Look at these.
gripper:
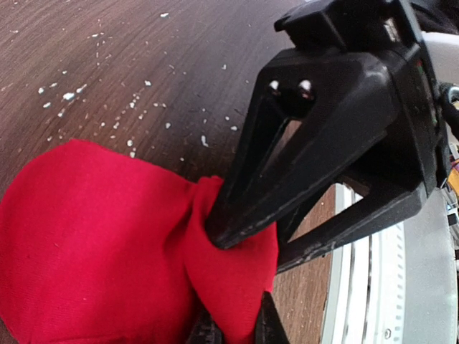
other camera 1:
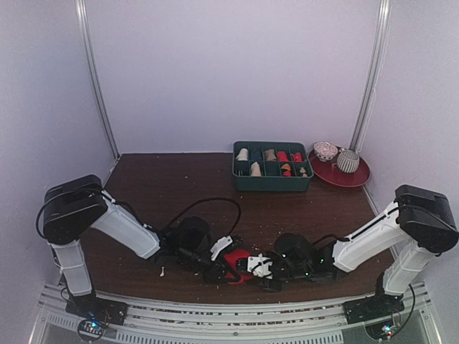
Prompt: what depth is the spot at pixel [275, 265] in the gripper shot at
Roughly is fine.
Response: Approximately 90 millimetres.

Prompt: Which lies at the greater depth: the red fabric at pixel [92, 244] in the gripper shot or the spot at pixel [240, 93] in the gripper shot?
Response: The spot at pixel [240, 93] in the gripper shot.

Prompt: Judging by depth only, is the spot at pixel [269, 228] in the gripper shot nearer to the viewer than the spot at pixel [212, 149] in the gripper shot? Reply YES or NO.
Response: YES.

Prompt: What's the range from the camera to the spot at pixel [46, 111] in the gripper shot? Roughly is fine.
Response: Approximately 85 millimetres.

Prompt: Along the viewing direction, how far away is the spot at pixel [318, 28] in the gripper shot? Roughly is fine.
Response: Approximately 72 millimetres.

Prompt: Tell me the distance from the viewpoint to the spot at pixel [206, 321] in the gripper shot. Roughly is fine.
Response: Approximately 71 millimetres.

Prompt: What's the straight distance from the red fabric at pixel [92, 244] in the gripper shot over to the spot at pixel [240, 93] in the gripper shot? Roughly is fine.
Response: Approximately 130 millimetres.

